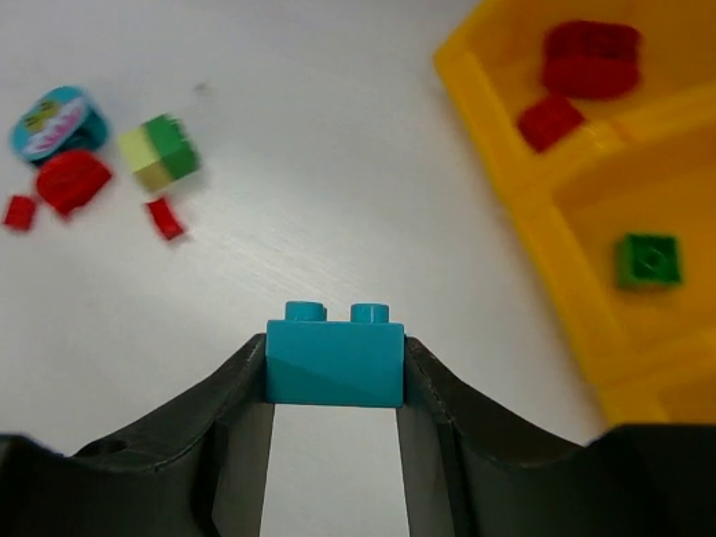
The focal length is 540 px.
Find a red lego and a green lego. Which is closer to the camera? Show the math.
Red lego: pixel (18, 217), depth: about 37.1 cm
Green lego: pixel (647, 258), depth: about 32.5 cm
Depths: 32.5 < 37.1
Closer: green lego
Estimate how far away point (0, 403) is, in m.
0.34
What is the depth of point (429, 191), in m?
0.37
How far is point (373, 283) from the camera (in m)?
0.35
